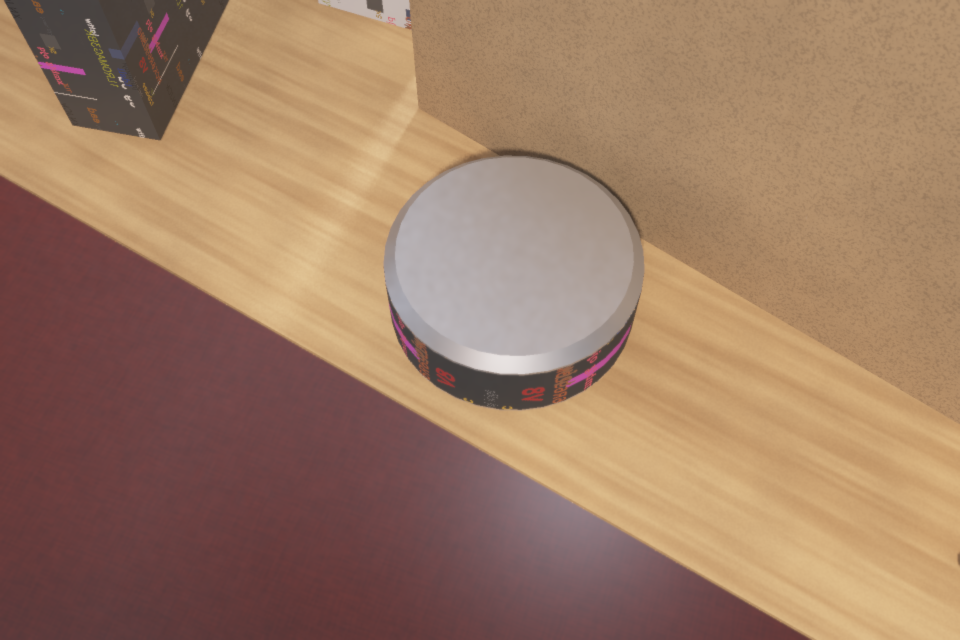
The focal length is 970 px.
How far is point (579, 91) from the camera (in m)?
0.32
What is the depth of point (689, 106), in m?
0.29
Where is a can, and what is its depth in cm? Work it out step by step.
Position in the image: (513, 281)
Endpoints: (385, 283), (642, 283)
Size in the image = 642 - 385 = 257 px
Actual size ≈ 8.2 cm
Distance = focal length × actual size / size in the image = 970 × 8.2 / 257 = 30.9 cm
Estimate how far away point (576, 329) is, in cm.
29.9
